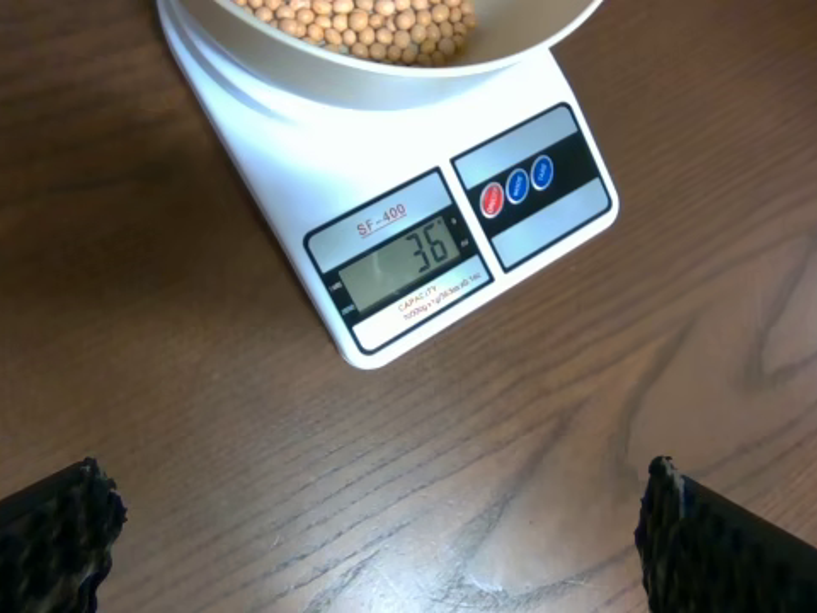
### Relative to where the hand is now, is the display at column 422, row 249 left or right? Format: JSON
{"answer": "right"}

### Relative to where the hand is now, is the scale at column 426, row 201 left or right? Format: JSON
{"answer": "right"}

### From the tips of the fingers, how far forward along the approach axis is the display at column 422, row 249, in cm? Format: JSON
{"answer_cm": 14.8}

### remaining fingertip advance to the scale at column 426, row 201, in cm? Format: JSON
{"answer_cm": 15.7}

